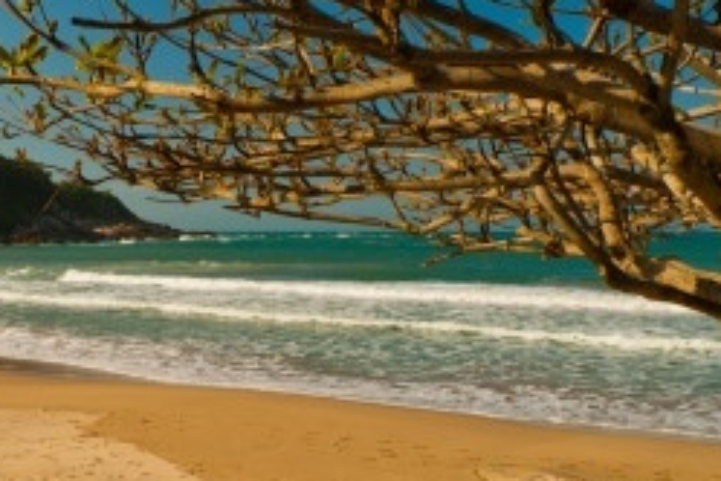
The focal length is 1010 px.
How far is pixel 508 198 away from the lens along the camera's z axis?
14.4 feet

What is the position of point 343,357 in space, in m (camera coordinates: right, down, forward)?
(-0.45, 2.71, 23.55)

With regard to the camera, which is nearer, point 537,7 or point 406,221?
point 537,7

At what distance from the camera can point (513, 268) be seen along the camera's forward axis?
61.9 meters

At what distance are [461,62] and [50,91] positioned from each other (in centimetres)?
180

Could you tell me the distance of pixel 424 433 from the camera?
14510 mm

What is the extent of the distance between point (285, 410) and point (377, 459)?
351 cm

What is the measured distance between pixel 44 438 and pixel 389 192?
9836mm

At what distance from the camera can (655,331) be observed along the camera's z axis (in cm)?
2946

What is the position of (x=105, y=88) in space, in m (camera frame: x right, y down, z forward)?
(-0.87, -0.52, 3.42)

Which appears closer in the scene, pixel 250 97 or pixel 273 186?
pixel 250 97

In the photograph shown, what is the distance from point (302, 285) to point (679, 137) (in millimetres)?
45392

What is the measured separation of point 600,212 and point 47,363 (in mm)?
19917

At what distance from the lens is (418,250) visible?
8222 cm

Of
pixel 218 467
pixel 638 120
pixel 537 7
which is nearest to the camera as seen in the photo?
pixel 537 7

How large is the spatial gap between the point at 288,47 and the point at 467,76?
1452 mm

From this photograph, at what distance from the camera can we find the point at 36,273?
5812cm

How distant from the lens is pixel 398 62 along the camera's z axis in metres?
2.28

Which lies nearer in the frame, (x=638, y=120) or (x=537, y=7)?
(x=537, y=7)

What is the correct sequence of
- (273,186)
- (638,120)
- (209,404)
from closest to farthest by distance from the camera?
(638,120), (273,186), (209,404)

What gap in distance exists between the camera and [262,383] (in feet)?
63.5

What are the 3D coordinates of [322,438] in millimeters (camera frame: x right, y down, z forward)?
(-526, 2686, 13719)

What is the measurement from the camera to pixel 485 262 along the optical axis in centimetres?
6518
